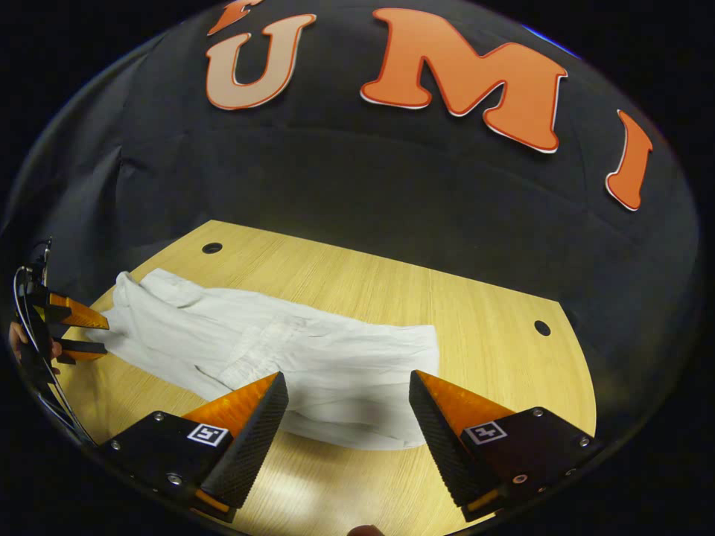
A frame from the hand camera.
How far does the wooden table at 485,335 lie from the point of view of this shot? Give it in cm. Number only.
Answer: 41.6
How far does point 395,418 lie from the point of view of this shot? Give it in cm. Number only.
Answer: 22.8
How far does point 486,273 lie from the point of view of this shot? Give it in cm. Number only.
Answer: 54.8
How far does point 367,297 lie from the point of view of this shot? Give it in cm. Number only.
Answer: 49.1
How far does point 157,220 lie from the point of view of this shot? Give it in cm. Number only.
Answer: 61.9
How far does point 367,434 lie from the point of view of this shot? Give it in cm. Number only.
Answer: 21.7
